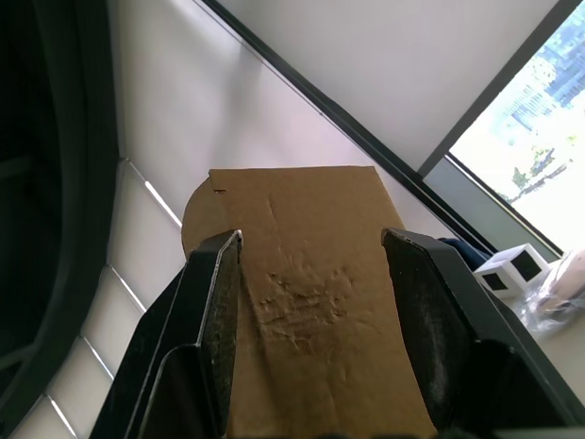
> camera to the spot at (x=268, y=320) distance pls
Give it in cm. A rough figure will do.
approximately 10 centimetres
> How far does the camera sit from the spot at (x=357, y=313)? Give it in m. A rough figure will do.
approximately 0.11 metres
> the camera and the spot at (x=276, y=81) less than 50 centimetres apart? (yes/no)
no
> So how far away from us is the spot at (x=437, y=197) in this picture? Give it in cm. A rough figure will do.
approximately 84 centimetres
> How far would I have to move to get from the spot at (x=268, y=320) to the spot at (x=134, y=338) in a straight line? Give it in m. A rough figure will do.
approximately 0.04 metres
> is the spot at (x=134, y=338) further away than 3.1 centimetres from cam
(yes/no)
yes
